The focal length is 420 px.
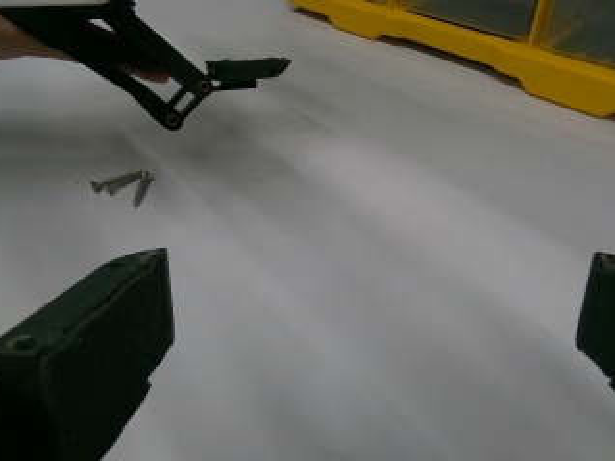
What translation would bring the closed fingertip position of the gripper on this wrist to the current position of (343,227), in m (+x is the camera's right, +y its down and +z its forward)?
(0.002, -0.008, 0.093)

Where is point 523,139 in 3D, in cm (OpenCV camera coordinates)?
(12.7, -5.4, 23.7)

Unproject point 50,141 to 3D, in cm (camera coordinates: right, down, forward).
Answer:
(-17.5, -6.1, 29.5)

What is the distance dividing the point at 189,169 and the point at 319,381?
0.15m

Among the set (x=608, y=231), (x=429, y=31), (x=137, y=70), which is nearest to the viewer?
(x=608, y=231)

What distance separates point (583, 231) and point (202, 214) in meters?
0.19

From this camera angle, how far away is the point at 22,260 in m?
0.22

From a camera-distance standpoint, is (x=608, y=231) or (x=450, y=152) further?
(x=450, y=152)

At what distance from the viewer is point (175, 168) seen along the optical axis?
10.08 inches

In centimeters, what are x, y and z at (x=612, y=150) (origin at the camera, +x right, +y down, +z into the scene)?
(16.9, -4.4, 22.1)

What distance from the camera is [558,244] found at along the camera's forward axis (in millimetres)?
181

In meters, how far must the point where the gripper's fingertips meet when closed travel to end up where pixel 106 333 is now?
0.07

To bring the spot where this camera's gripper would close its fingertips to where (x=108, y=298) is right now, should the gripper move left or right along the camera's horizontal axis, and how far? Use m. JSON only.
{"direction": "left", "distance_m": 0.047}

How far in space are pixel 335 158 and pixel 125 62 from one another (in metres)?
0.12

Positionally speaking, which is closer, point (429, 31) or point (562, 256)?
point (562, 256)

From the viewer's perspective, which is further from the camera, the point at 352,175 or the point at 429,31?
the point at 429,31

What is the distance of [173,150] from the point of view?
0.27 m

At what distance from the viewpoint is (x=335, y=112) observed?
28.0 cm

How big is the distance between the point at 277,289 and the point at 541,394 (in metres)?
0.11

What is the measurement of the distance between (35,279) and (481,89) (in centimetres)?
28.7

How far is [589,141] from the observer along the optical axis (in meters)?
0.23

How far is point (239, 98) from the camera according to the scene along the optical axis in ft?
1.01

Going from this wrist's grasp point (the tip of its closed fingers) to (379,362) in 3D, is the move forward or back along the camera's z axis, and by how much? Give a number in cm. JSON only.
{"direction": "forward", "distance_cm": 4.2}

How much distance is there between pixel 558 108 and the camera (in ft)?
0.84

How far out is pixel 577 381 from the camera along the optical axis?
0.456 feet

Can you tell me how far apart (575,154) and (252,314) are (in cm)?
19.4

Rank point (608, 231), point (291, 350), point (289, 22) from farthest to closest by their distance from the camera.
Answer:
point (289, 22) > point (608, 231) > point (291, 350)
